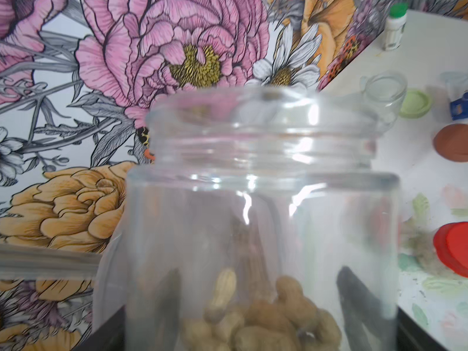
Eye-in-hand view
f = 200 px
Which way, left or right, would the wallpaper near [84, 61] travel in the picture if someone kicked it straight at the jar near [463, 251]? right
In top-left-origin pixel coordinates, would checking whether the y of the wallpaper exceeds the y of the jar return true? no
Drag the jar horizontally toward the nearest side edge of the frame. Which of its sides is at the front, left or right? right
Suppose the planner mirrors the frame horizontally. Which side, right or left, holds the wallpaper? right
